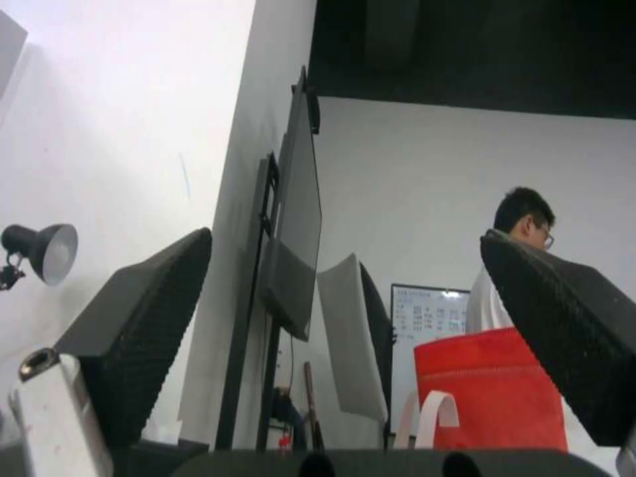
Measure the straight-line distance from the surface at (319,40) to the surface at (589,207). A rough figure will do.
2.8 m
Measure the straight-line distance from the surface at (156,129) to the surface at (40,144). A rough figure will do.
0.4 m
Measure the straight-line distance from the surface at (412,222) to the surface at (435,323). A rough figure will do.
0.7 m
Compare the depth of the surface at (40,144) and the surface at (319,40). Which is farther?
The surface at (319,40)
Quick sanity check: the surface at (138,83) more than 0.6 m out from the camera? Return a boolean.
True
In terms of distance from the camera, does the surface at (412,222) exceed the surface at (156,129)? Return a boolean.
True
